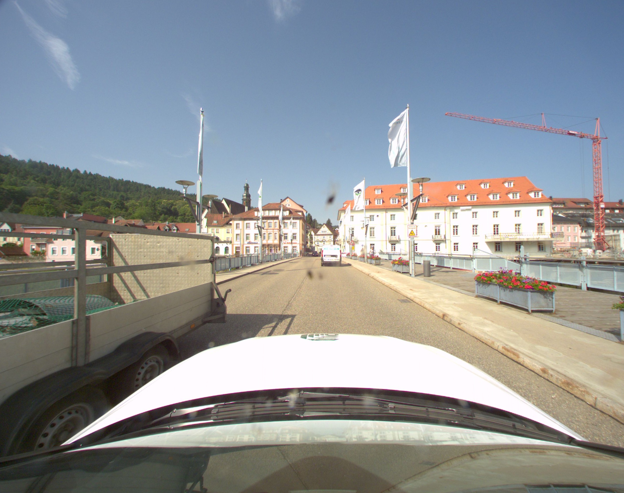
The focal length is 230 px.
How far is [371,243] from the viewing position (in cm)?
5155

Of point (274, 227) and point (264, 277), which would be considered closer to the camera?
point (264, 277)

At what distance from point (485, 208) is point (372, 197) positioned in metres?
22.9

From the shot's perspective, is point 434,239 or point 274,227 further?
point 274,227

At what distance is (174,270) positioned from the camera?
4.01 m

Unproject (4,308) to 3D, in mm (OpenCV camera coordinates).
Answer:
(-3069, 611, 2300)

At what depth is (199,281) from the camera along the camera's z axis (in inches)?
156

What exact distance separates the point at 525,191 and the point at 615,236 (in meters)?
30.3

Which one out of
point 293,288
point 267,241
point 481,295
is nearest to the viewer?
point 481,295

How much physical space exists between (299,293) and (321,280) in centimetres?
319

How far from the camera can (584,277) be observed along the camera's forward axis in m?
7.62

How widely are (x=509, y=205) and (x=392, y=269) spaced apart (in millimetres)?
47119

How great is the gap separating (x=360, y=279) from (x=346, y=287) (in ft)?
8.59

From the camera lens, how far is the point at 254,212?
217 feet

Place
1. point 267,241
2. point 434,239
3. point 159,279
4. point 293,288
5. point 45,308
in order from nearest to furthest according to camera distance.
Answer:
point 45,308 < point 159,279 < point 293,288 < point 434,239 < point 267,241

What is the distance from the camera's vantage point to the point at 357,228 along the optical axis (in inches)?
2059

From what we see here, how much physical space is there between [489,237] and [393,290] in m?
50.7

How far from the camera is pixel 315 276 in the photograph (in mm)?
11941

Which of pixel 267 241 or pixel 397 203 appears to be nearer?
pixel 397 203

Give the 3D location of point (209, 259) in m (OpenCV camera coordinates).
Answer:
(-1.81, 0.24, 3.96)

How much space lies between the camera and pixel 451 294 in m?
6.81

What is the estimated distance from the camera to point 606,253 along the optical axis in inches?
1829

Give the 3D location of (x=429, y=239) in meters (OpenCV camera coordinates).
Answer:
(23.74, -1.19, 49.05)
